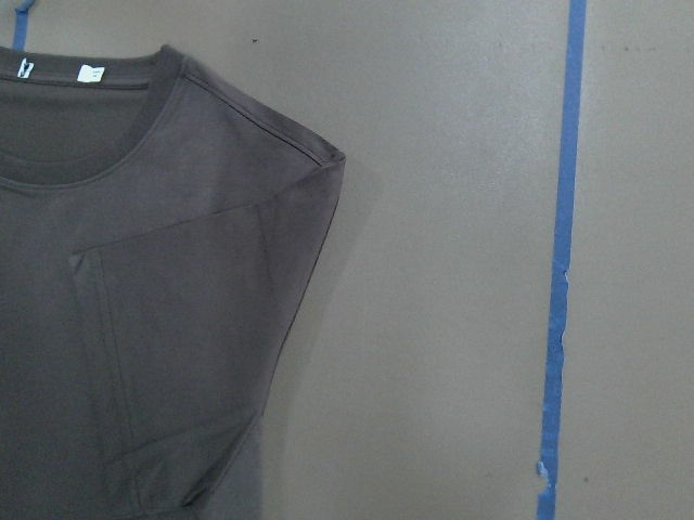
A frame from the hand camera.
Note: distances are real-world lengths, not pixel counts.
the spot at (389,187) → the spot at (79,229) length = 21.7 cm
real distance the spot at (450,106) to the spot at (491,477) = 23.2 cm
depth of the spot at (22,21) = 37.9 cm
the spot at (491,477) distance to camera = 29.5 cm
point-to-point distance the spot at (22,21)–the spot at (34,198) = 14.2 cm
lens-to-spot at (34,198) distance = 35.7 cm
depth to the spot at (389,187) = 32.7 cm
depth of the spot at (480,270) = 31.2 cm
